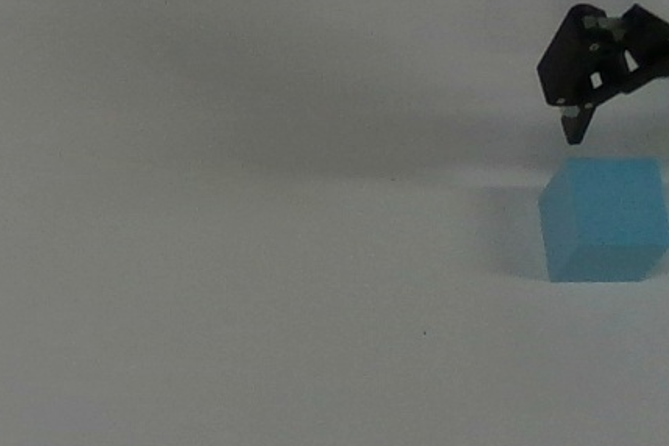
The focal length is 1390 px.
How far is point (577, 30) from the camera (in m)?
0.779
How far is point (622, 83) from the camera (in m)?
0.796
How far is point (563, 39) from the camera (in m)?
0.796
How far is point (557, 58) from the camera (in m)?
0.810
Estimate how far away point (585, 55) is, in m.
0.779
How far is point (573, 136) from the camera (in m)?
0.850
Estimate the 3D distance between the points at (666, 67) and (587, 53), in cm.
4.7
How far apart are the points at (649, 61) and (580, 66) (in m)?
0.039
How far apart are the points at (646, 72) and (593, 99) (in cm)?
3.6
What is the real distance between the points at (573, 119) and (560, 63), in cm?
4.2
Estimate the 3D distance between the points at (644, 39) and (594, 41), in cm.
2.9
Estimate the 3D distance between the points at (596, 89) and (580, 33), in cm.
4.7
